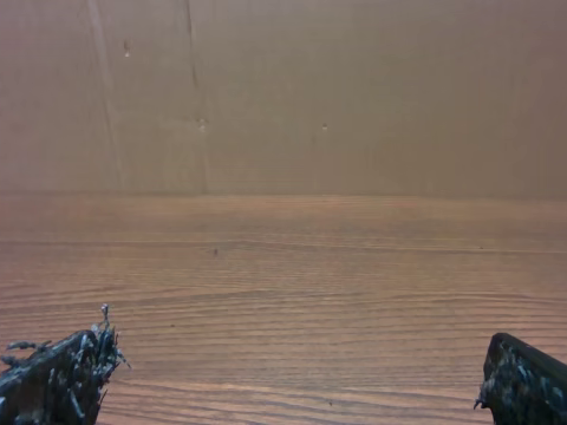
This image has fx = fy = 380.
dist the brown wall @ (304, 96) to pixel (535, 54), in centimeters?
Roughly 33.3 cm.
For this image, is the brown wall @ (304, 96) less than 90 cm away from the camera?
yep
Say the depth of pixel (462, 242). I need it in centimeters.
48.7 cm, roughly.
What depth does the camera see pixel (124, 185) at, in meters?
Close to 0.664 m.
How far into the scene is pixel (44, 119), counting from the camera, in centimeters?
62.6 cm or so.
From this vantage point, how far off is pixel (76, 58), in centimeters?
Approximately 58.1 cm.
